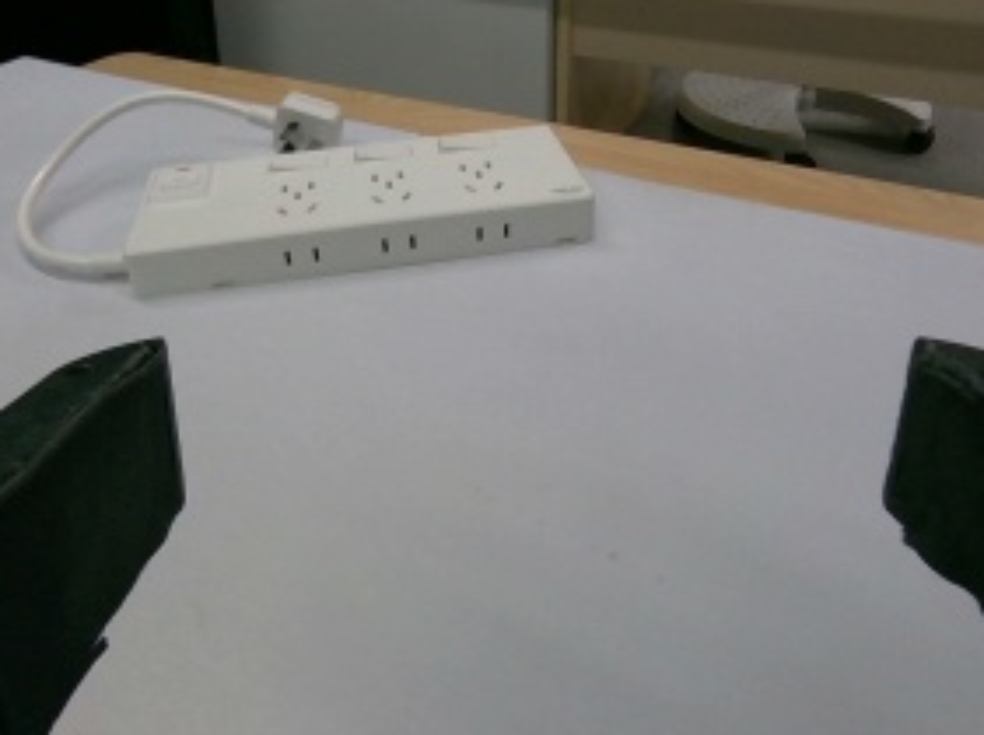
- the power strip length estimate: 209 mm
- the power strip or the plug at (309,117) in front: the power strip
